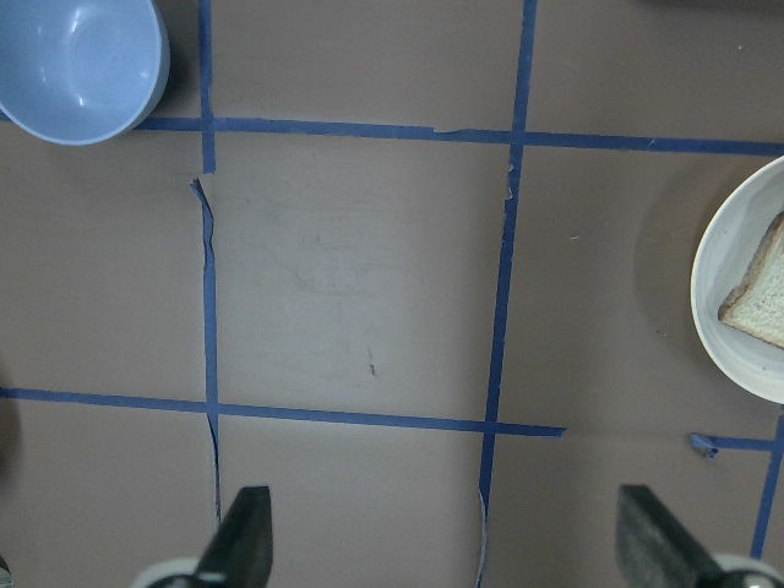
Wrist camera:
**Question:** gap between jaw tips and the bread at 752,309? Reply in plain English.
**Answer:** That's about 37.9 centimeters.

